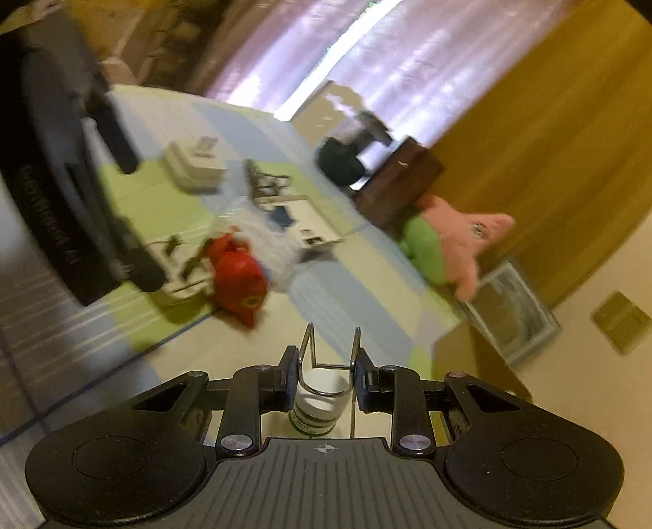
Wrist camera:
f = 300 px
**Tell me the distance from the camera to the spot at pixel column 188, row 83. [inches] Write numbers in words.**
sixty-five inches

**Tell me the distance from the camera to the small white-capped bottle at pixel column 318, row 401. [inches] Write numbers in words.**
five inches

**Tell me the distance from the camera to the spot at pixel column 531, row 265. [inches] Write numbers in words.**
twenty-four inches

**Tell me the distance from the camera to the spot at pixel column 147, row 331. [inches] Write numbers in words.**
six inches

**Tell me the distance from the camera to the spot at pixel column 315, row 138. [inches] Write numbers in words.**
fifty inches

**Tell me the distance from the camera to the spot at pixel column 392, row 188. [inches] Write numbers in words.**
twenty-three inches

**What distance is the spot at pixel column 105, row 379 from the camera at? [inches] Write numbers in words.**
five inches

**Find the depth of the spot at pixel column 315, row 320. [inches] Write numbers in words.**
eleven inches

